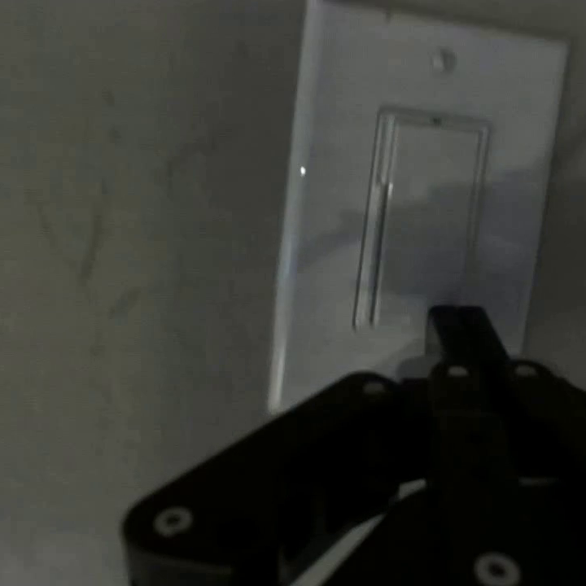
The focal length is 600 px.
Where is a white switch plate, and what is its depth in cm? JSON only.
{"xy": [426, 100], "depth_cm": 17.6}
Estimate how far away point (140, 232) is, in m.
0.169
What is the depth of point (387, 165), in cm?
17.6
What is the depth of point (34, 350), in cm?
16.9
